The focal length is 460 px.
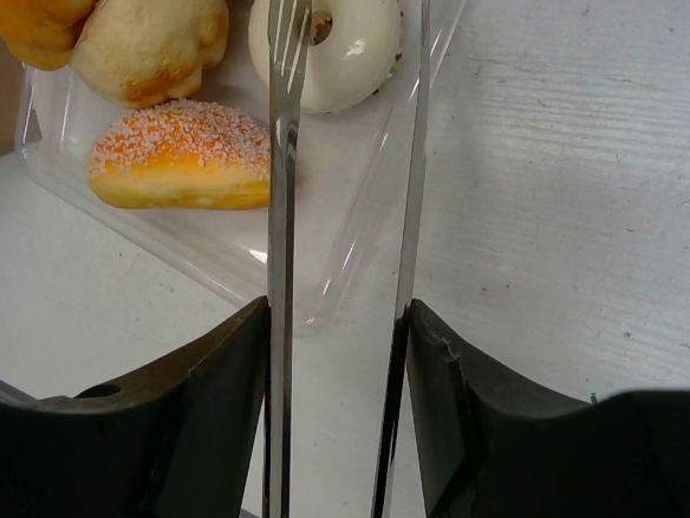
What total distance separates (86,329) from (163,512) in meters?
0.313

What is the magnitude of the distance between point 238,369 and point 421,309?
5.6 centimetres

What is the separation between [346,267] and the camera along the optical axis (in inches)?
9.61

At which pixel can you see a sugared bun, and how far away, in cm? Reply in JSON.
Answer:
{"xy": [181, 157], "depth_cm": 20.3}

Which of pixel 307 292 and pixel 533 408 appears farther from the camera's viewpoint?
pixel 307 292

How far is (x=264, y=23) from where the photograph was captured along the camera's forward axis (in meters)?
0.197

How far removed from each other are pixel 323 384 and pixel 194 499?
0.610 ft

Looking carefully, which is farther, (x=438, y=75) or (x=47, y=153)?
(x=47, y=153)

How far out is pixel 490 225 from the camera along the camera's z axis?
8.27 inches

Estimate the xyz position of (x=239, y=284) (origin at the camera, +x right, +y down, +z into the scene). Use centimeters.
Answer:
(-6.2, 1.5, 27.5)

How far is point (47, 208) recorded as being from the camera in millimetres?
334

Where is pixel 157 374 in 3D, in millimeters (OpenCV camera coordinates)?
(-35, 22, 88)

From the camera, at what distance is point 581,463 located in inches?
1.56

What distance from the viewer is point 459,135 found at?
0.209 metres

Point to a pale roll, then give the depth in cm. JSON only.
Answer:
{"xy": [145, 33], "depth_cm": 18.8}

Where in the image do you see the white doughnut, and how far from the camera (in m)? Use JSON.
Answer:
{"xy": [334, 28], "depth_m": 0.190}

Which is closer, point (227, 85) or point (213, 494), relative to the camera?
point (213, 494)

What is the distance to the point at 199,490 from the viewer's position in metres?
0.083

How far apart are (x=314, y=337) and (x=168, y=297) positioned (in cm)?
10.7

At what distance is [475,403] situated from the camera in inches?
2.75
